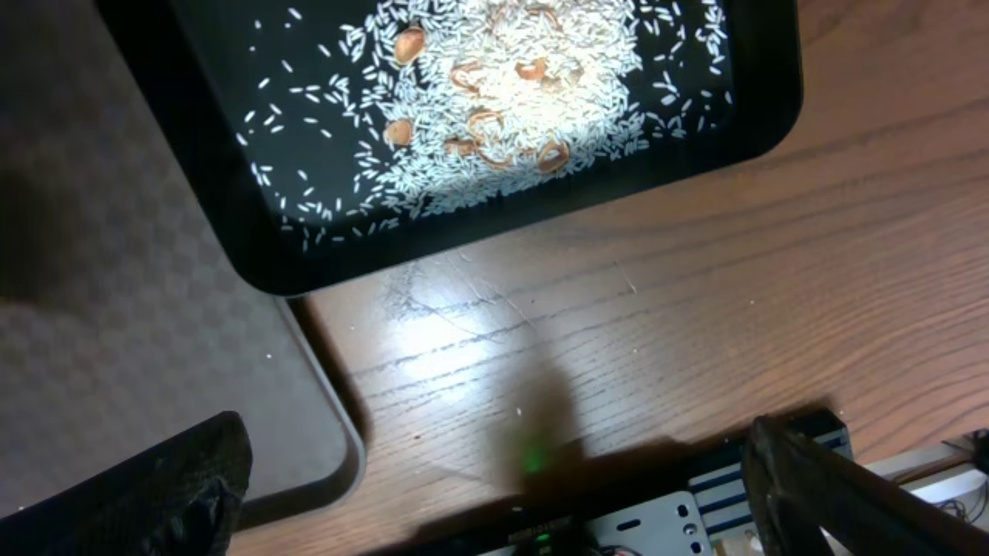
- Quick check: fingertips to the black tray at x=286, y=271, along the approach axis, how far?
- 16.9 cm
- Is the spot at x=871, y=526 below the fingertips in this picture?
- yep
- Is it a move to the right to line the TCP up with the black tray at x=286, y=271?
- nope
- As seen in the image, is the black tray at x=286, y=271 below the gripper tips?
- nope
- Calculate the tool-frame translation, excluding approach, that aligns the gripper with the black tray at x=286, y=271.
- 10.8 cm left, 3.6 cm down
